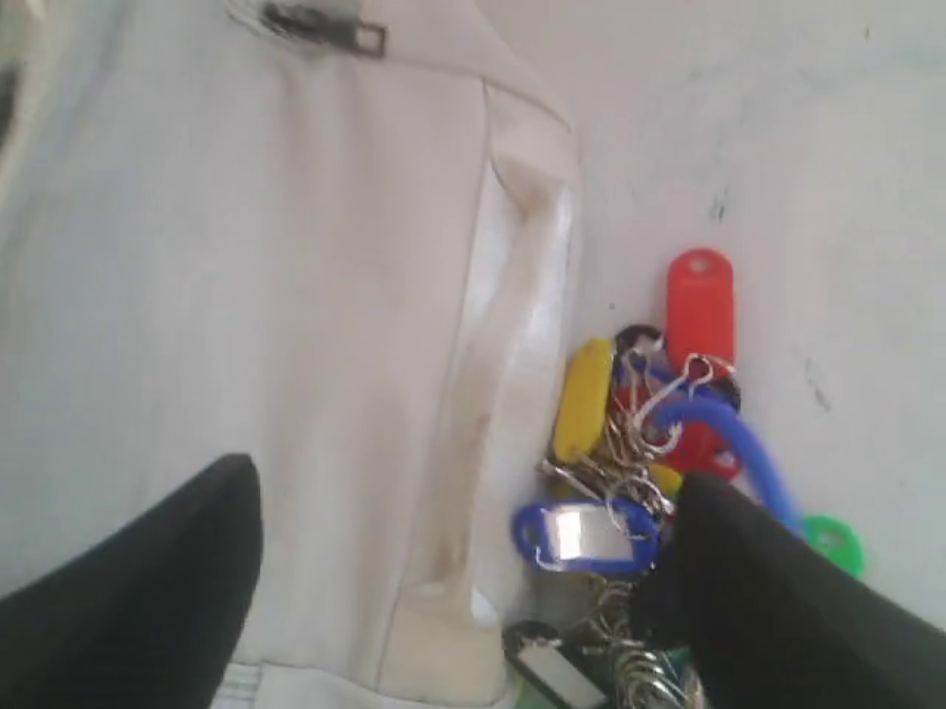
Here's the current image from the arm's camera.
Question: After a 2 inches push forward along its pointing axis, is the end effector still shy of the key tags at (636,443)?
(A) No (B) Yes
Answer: (B)

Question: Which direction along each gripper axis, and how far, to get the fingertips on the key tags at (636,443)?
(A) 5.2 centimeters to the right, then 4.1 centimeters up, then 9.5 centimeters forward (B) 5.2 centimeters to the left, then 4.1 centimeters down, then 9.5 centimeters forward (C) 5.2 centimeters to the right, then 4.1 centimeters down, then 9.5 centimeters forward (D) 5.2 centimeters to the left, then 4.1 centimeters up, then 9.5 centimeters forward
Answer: (C)

